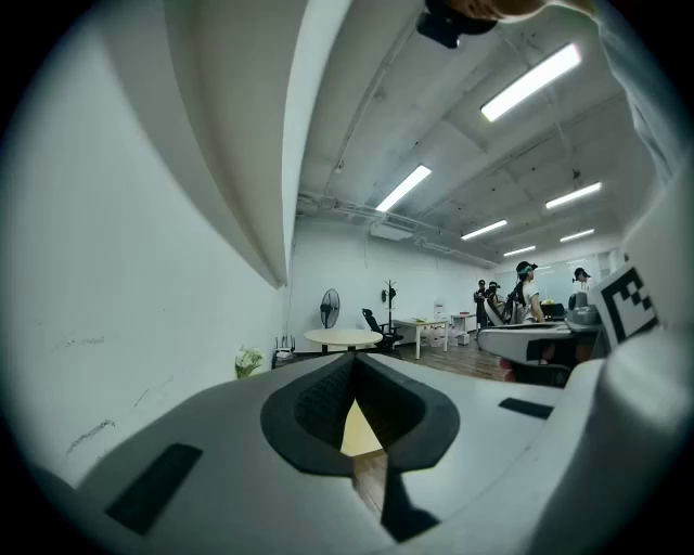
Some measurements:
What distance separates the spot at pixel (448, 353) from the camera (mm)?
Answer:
3071 millimetres.
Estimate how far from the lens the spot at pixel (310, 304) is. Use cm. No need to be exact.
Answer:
331 centimetres.
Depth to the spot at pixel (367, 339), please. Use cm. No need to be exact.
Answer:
168 centimetres.
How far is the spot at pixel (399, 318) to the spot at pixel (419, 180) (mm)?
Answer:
3157 millimetres.
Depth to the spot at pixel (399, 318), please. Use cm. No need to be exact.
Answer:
399 centimetres.
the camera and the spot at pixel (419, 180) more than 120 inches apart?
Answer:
Nope.
